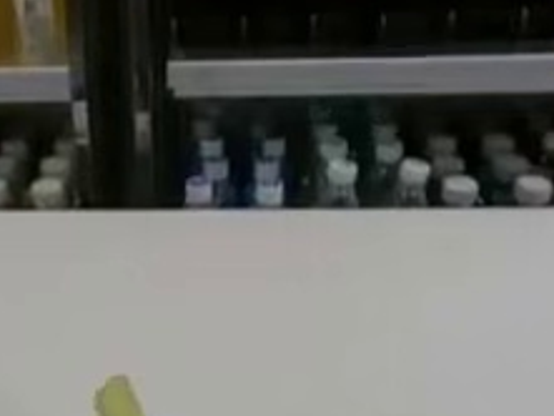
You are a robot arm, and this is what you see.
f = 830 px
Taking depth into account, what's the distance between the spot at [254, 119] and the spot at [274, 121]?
1.1 in
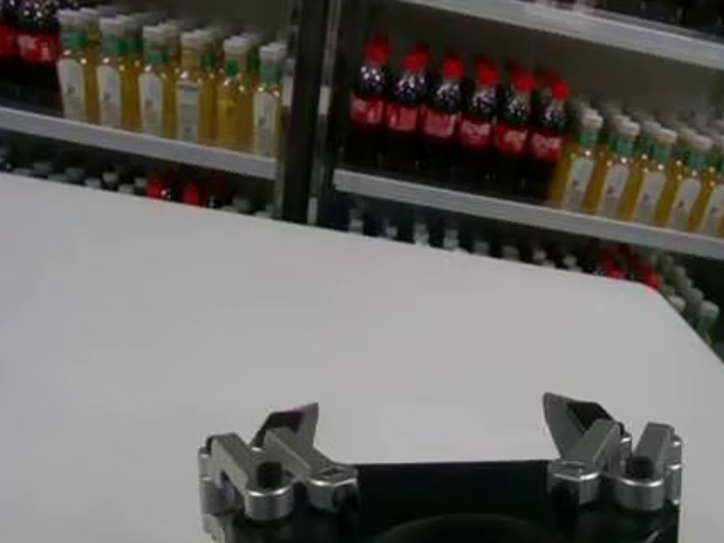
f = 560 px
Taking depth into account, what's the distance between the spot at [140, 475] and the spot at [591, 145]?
40.7 in
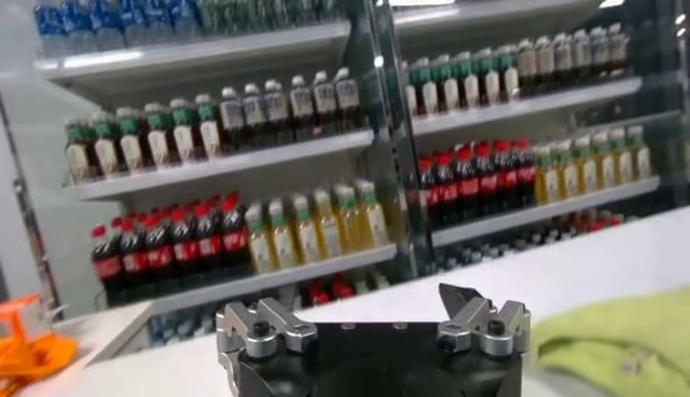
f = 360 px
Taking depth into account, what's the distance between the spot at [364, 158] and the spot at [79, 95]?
39.0 in
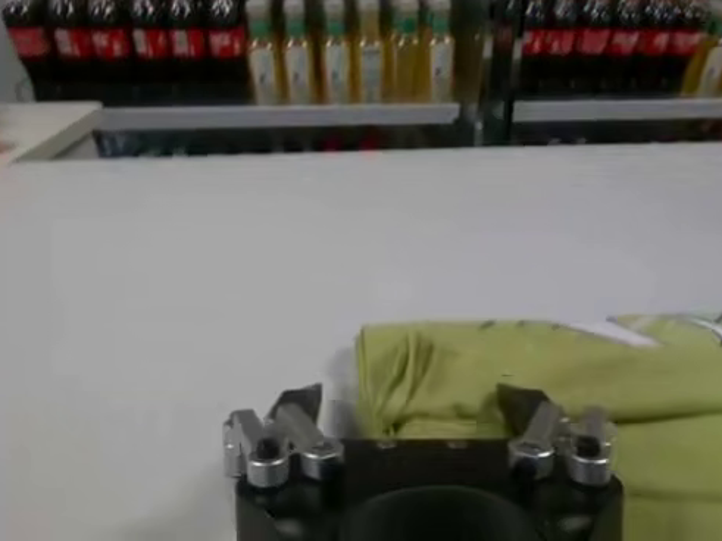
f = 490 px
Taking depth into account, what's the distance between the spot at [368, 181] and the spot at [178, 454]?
12.7 in
